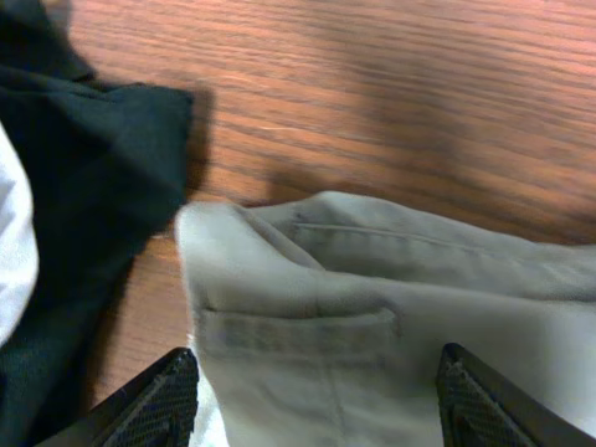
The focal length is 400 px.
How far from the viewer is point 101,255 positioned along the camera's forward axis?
0.503 ft

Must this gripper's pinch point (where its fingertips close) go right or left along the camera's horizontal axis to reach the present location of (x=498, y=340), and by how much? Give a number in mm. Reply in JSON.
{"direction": "right", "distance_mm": 52}

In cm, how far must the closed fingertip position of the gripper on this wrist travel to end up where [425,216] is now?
8.0

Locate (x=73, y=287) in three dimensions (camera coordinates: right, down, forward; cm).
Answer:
(-8.1, 2.3, 14.7)

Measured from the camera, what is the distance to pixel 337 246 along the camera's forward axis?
146mm

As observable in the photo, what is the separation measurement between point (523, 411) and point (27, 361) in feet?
0.479

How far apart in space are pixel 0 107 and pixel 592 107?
245mm

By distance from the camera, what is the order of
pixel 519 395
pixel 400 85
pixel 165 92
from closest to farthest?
pixel 519 395 < pixel 165 92 < pixel 400 85

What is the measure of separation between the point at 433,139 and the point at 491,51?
0.053 metres

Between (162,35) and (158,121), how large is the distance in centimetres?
7.4

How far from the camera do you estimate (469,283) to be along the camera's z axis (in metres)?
0.134

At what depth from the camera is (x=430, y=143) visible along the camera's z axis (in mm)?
177

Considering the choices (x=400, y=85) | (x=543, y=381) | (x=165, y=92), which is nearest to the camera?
(x=543, y=381)

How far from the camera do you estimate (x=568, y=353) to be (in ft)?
0.347

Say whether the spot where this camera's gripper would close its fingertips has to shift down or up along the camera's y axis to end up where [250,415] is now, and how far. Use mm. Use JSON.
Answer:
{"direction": "down", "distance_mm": 21}

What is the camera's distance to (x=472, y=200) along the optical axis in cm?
17.0

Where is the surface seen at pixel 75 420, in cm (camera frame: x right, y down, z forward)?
(-8.9, 7.9, 16.2)

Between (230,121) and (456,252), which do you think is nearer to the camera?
(456,252)

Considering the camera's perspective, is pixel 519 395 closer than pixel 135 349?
Yes

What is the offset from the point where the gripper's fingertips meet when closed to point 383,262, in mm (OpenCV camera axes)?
(29, -20, 48)

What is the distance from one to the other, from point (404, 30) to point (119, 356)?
0.195 metres

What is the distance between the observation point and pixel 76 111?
154mm

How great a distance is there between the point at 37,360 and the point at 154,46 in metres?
0.151

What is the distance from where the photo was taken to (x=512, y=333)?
0.106 meters

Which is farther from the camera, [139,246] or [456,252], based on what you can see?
[139,246]

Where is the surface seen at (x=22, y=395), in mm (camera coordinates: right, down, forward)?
(-90, 56, 133)

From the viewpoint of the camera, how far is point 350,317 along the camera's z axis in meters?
0.102
